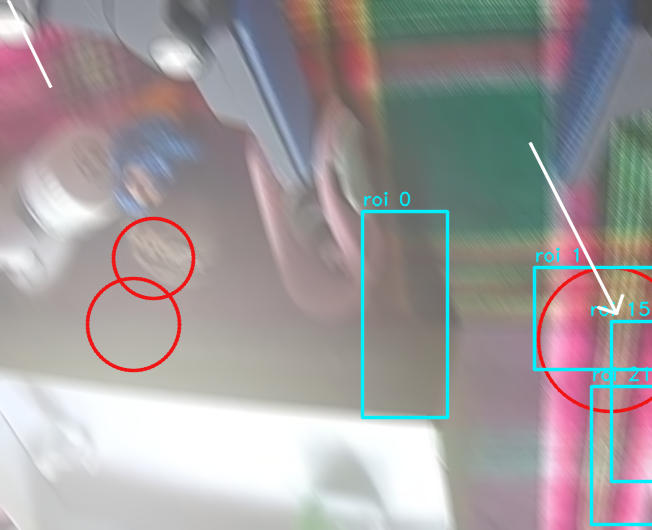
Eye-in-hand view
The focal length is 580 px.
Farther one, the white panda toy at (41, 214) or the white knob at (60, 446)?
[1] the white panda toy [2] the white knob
2

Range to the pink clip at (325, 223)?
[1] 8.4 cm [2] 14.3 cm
2

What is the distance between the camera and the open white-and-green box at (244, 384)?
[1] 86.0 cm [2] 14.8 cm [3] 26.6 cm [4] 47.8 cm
2

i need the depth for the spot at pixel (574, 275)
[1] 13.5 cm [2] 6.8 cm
1

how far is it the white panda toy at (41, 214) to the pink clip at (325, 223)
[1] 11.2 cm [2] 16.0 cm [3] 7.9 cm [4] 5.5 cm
3

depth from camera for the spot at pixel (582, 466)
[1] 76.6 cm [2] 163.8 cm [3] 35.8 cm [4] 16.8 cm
4

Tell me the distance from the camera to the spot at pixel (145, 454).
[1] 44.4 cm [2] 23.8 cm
2

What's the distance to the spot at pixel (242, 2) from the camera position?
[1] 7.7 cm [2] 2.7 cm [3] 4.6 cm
1

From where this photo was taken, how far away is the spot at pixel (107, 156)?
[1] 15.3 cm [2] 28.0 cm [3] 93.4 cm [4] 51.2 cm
1

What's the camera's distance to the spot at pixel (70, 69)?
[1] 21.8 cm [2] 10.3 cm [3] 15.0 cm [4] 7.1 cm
3

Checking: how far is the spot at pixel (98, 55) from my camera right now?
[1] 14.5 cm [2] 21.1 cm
1

